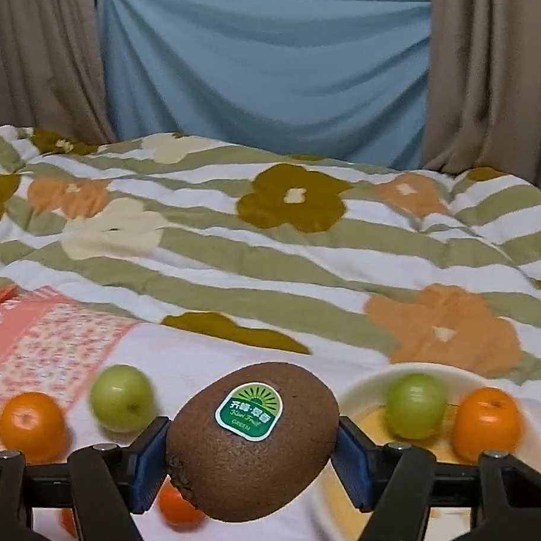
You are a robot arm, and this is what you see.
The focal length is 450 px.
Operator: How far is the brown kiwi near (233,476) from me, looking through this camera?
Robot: About 11.5 centimetres
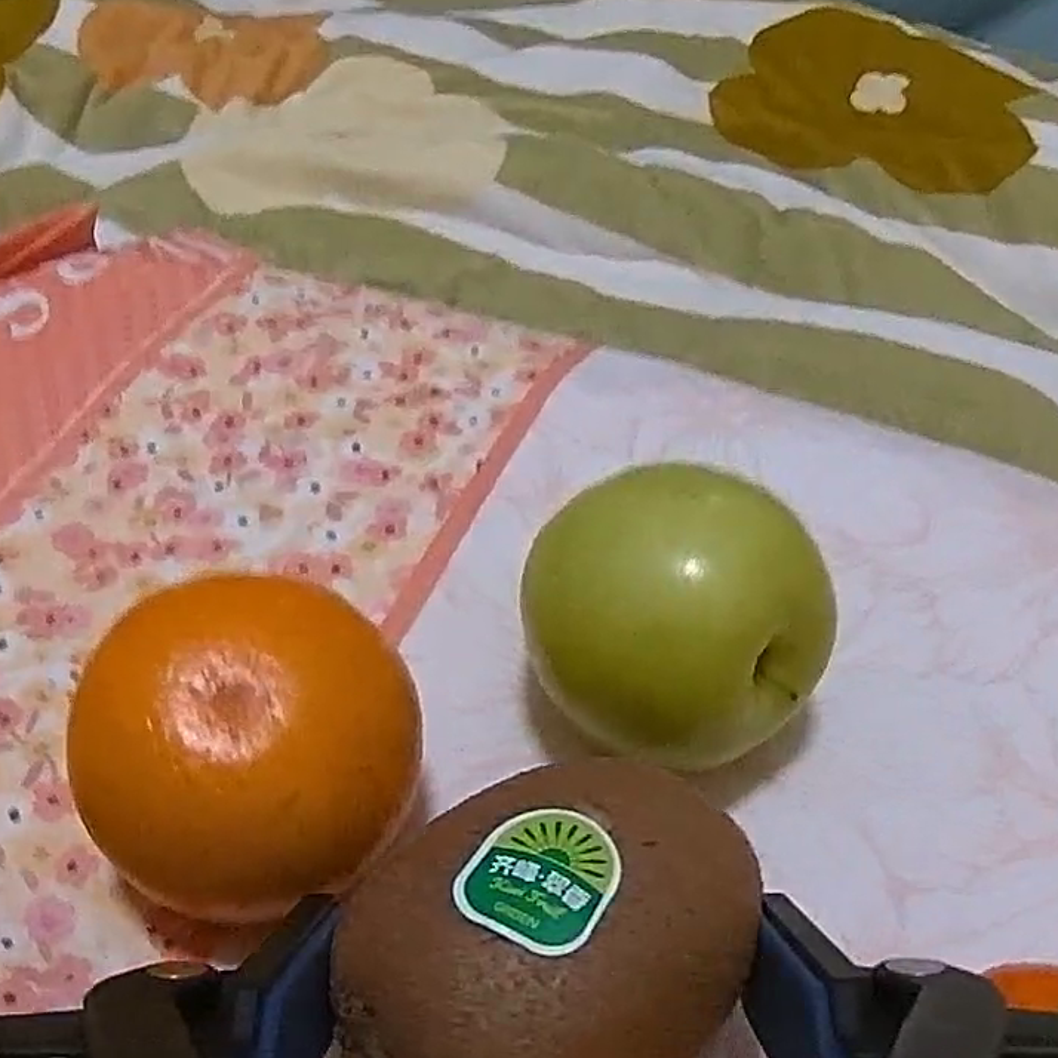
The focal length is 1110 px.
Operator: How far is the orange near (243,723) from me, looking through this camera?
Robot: About 16.5 centimetres
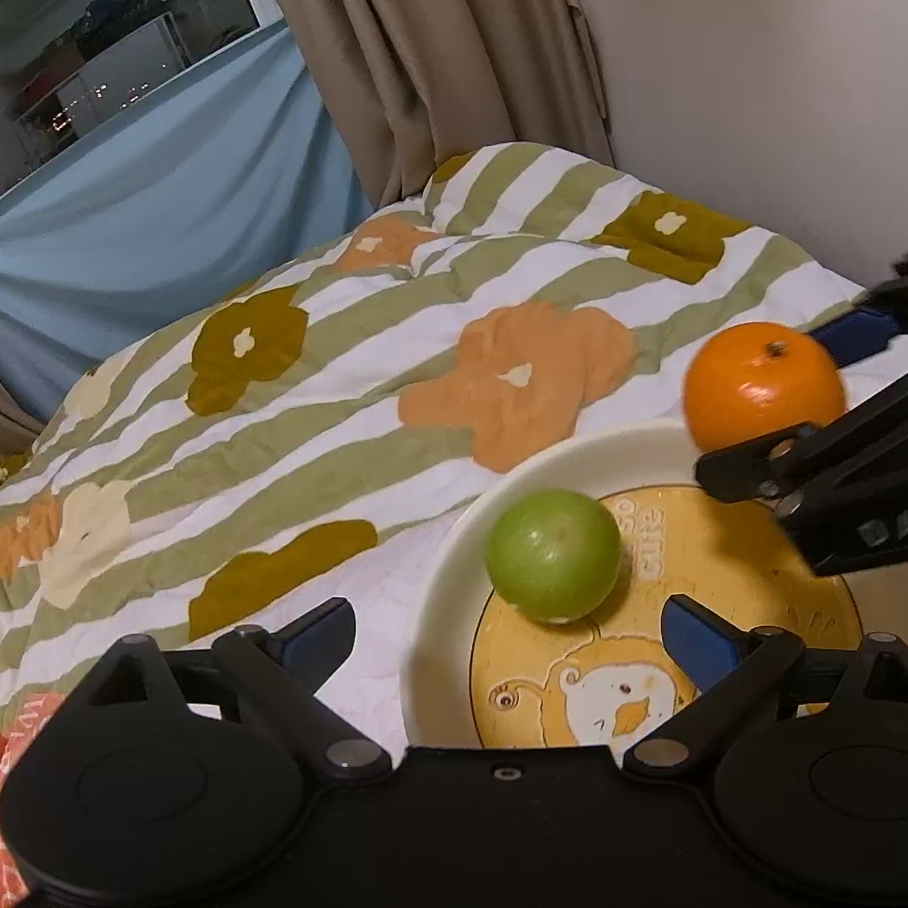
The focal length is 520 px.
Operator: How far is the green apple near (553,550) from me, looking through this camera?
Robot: About 18.9 centimetres
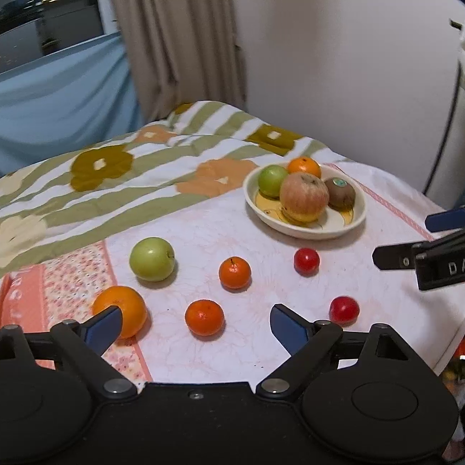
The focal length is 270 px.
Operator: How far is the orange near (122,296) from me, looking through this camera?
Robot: About 27.3 centimetres
